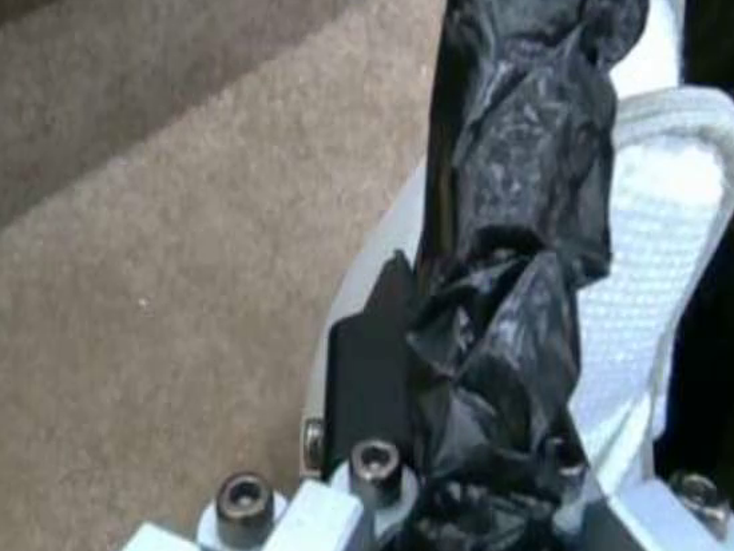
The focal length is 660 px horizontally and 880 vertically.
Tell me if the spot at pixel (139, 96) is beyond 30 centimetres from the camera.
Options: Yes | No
Yes
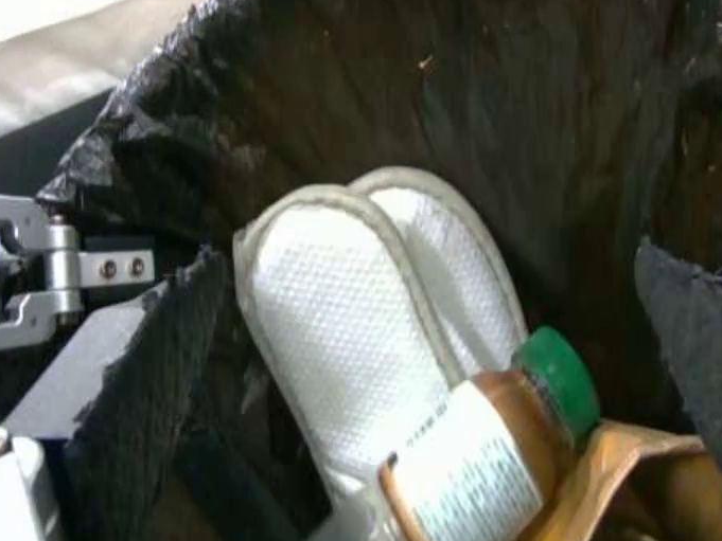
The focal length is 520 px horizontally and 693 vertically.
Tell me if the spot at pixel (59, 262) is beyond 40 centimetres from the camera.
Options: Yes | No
No
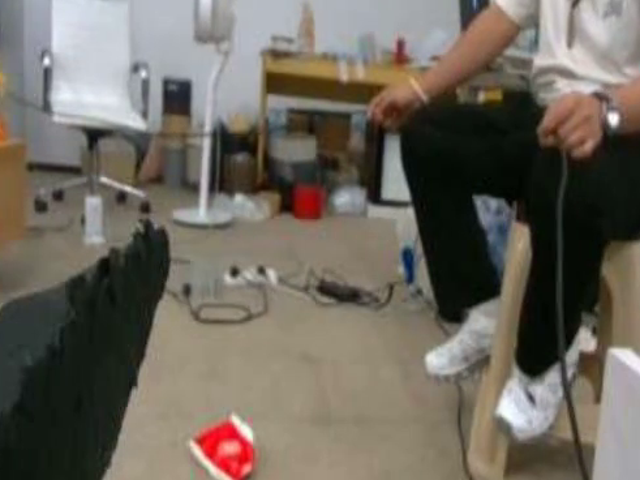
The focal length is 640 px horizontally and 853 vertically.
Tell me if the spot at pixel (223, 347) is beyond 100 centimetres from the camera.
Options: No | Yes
Yes
